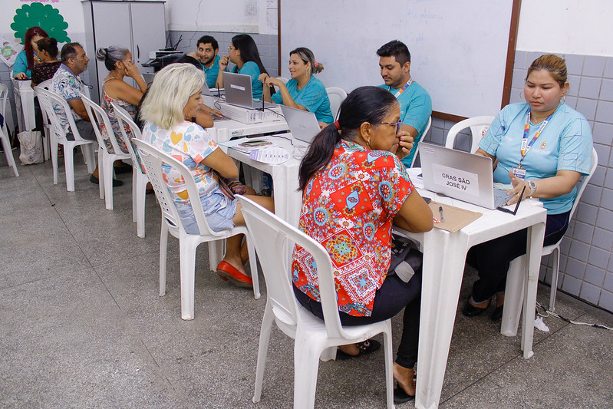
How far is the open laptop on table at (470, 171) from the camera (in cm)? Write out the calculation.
Endpoints: (421, 172), (509, 198)
Actual span ≈ 33.9 cm
Apparent span = √((509 − 421)² + (198 − 172)²) = 92 px
Focal length ≈ 520 px
Depth = focal length × actual span ÷ apparent span = 520 × 33.9 ÷ 92 = 191.6 cm
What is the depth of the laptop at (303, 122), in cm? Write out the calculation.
Endpoints: (280, 105), (310, 143)
Actual span ≈ 25.6 cm
Apparent span = √((310 − 280)² + (143 − 105)²) = 48 px
Depth = focal length × actual span ÷ apparent span = 520 × 25.6 ÷ 48 = 277.3 cm
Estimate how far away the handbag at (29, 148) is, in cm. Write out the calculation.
Endpoints: (30, 130), (30, 164)
Actual span ≈ 33.9 cm
Apparent span = 164 − 130 = 34 px
Depth = focal length × actual span ÷ apparent span = 520 × 33.9 ÷ 34 = 518.5 cm
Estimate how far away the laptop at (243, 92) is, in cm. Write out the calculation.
Endpoints: (224, 90), (262, 90)
Actual span ≈ 25.2 cm
Apparent span = 262 − 224 = 38 px
Depth = focal length × actual span ÷ apparent span = 520 × 25.2 ÷ 38 = 344.8 cm
